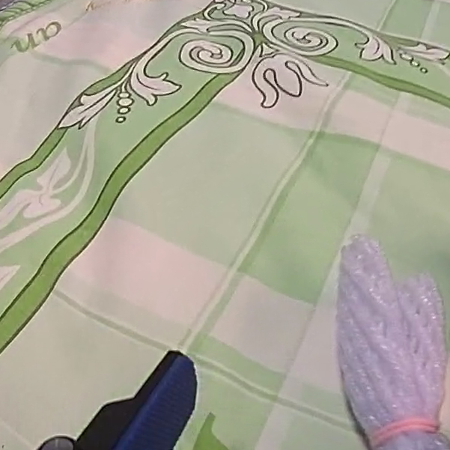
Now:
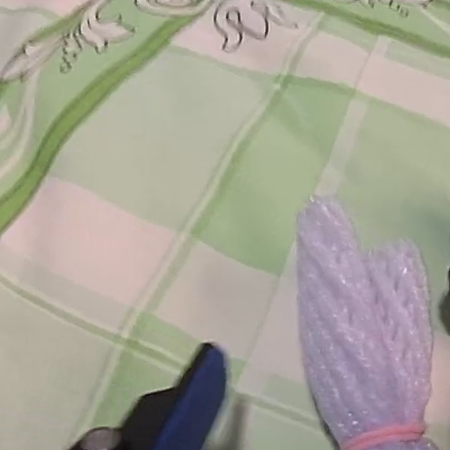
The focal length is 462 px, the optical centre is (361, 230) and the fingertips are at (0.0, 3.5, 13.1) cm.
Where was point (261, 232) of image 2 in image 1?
[299, 268]
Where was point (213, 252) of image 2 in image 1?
[258, 285]
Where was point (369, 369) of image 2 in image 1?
[399, 371]
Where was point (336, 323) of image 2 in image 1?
[373, 334]
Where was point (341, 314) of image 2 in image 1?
[377, 327]
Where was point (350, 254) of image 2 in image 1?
[385, 281]
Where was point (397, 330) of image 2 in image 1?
[419, 346]
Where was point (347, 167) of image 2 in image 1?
[372, 213]
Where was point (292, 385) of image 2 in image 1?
[323, 393]
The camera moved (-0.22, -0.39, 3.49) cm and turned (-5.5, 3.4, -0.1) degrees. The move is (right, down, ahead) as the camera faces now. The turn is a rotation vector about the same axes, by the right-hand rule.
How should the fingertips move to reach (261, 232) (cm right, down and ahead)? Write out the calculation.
Match in image 1: (299, 268)
Lens distortion: too large to triangulate
Depth by eye ≈ 19.0 cm
Right of the camera = (x − centre x) × depth ÷ focal length = (261 − 361) × 19.0 ÷ 462 = -4.1 cm
Down from the camera = (y − centre y) × depth ÷ focal length = (232 − 230) × 19.0 ÷ 462 = 0.1 cm
From the fingertips = (right, down, depth) − fingertips = (-4.1, 0.1, 19.0) − (0.0, 3.5, 13.1) = (-4.1, -3.4, 5.9) cm
Between the fingers? no
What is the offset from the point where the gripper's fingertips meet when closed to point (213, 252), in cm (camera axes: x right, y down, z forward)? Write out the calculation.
Match in image 1: (258, 285)
Lens distortion: too large to triangulate
Depth by eye ≈ 17.9 cm
Right of the camera ≈ -5.9 cm
Down from the camera ≈ 0.9 cm
From the fingertips = (right, down, depth) − fingertips = (-5.9, 0.9, 17.9) − (0.0, 3.5, 13.1) = (-5.9, -2.6, 4.8) cm
Between the fingers? no
